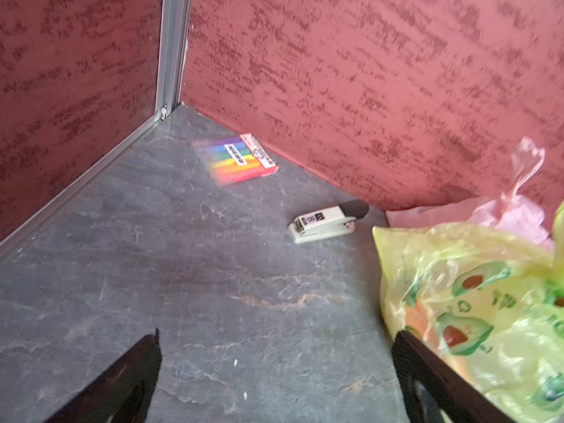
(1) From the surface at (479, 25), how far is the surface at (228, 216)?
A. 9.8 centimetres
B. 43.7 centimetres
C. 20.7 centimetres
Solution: B
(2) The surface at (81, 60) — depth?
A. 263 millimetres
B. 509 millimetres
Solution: A
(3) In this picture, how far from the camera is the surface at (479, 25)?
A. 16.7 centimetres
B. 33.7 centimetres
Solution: B
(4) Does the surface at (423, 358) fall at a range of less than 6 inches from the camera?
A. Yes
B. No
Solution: A
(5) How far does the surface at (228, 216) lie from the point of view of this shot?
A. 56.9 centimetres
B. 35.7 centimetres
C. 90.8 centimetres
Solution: B
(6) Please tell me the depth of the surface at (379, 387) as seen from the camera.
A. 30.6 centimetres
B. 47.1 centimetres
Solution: A
